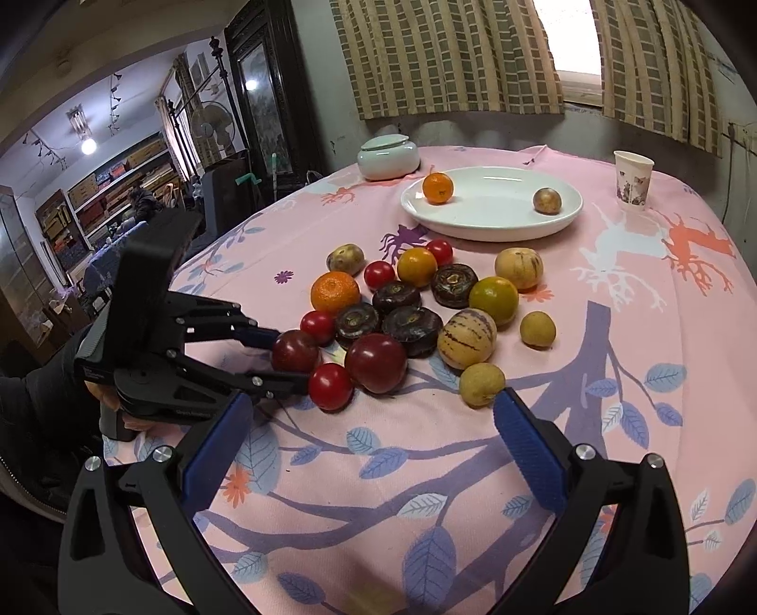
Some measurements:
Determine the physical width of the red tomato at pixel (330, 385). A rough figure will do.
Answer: 3 centimeters
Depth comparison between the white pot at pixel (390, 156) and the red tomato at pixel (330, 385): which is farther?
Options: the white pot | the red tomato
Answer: the white pot
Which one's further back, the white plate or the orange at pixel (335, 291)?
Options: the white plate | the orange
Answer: the white plate
